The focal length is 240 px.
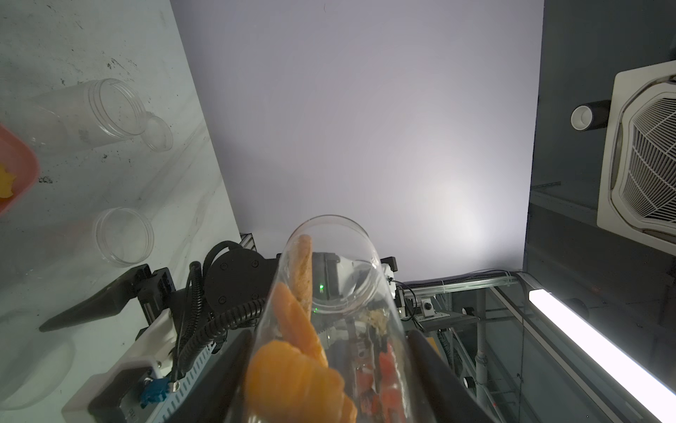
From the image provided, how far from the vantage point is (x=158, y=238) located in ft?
1.472

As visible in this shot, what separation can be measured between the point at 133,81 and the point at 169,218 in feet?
0.833

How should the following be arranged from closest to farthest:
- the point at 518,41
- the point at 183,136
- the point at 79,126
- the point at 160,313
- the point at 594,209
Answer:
the point at 160,313
the point at 79,126
the point at 183,136
the point at 518,41
the point at 594,209

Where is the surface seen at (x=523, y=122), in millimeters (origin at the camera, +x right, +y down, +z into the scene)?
(542, -244, 704)

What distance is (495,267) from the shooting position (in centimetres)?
86.1

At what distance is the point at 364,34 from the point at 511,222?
2.361 feet

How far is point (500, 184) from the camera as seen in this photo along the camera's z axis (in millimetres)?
764

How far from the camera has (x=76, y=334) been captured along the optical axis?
0.980 ft

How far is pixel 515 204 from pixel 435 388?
0.903 m

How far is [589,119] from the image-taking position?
163.4 centimetres

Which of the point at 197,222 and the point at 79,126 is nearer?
the point at 79,126

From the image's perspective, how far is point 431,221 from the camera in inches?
32.12

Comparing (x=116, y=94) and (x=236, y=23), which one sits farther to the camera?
(x=236, y=23)

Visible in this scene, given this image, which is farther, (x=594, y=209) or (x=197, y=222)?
(x=594, y=209)

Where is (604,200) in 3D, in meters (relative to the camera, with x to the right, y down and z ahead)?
(1.866, -0.074, 1.704)

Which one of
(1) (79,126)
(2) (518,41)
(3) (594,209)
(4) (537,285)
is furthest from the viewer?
(3) (594,209)

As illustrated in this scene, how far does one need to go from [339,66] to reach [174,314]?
0.678 meters

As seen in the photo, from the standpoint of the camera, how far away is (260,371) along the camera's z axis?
0.066 meters

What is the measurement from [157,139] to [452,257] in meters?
0.916

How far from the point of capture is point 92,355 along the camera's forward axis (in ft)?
1.027

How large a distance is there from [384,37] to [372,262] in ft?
2.396

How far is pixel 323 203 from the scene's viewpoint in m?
0.806

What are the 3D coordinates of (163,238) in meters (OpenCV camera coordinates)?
(-0.346, 0.050, 0.463)
